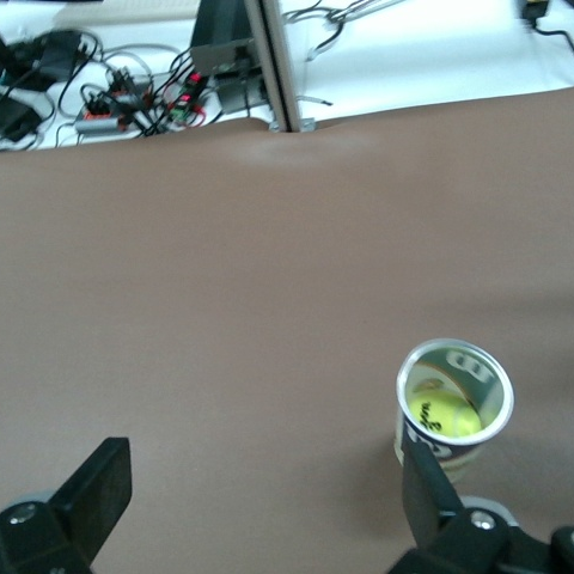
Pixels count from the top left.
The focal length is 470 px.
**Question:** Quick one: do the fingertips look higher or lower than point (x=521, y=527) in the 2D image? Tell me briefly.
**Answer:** The fingertips are higher in the 2D image.

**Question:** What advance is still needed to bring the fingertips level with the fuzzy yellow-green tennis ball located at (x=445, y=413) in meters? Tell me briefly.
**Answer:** Looks like 0.183m.

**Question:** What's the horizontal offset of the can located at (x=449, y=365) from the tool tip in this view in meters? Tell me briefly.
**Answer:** Roughly 0.125m right for the can located at (x=449, y=365).

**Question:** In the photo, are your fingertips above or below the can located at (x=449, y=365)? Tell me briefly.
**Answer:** In the photo, the fingertips are below the can located at (x=449, y=365).

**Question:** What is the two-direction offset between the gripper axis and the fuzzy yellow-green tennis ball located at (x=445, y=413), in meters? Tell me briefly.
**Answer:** It's 0.123m right and 0.046m down in the gripper's frame.

